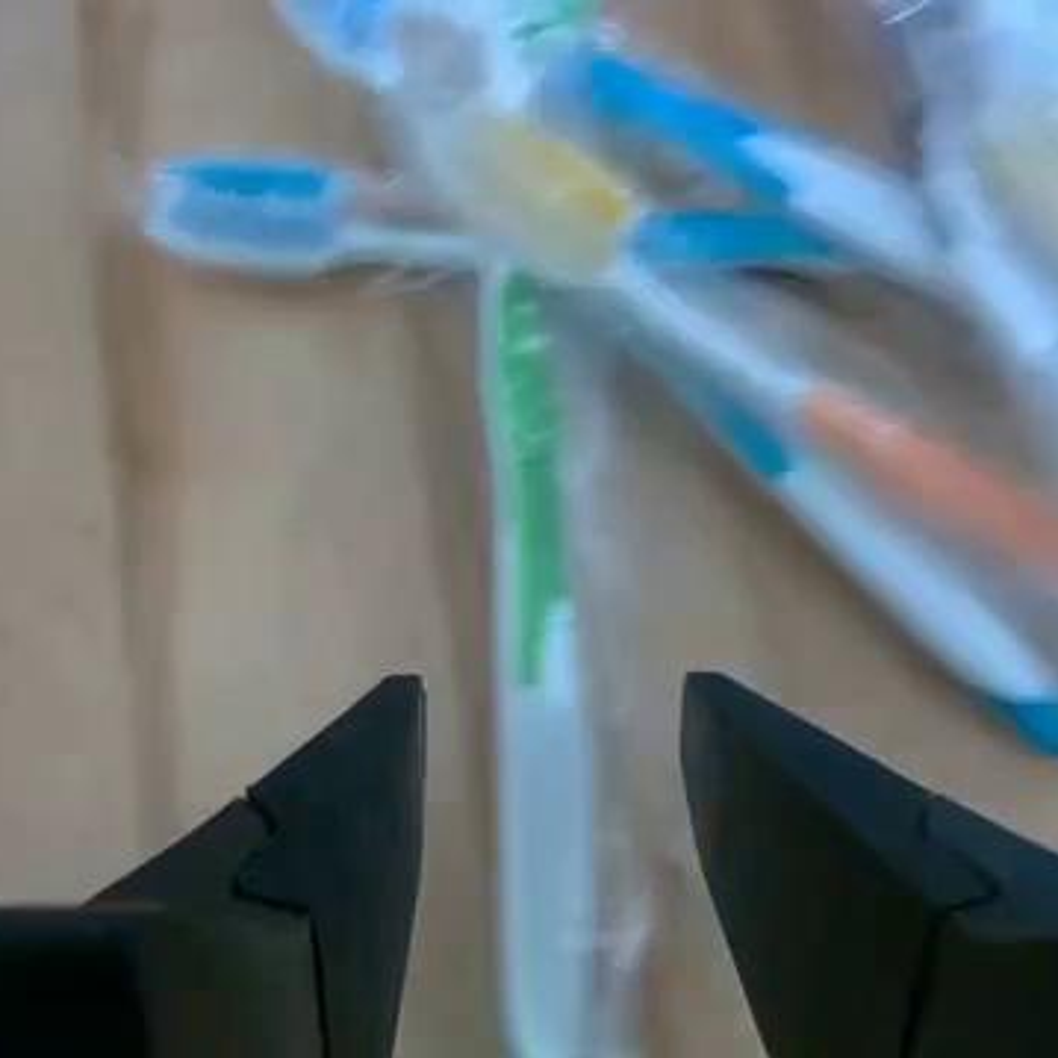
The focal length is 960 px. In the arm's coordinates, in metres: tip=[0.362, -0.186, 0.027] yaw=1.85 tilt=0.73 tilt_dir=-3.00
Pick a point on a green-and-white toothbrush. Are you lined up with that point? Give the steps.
Green-and-white toothbrush: at (531, 593)
Where the gripper would land, going straight down: (511, 742)
Gap right in the picture ≈ 0.003 m
Gap up in the picture ≈ 0.020 m
Picture right, in the arm's axes = (cos(yaw), sin(yaw)) = (cos(1.85), sin(1.85)) = (-0.276, 0.961)
Picture up, in the arm's axes = (-sin(yaw), cos(yaw)) = (-0.961, -0.276)
Move = gap right * picture right + gap up * picture up = 0.003 * (-0.276, 0.961) + 0.020 * (-0.961, -0.276) = (-0.020, -0.003) m
New position = tip + move = (0.362, -0.186) + (-0.020, -0.003) = (0.342, -0.189) m
Length of the move = sqrt((-0.020)^2 + (-0.003)^2) = 0.02022 m
Lined up (within 0.02 m)? 0.02022 >= 0.02, so no
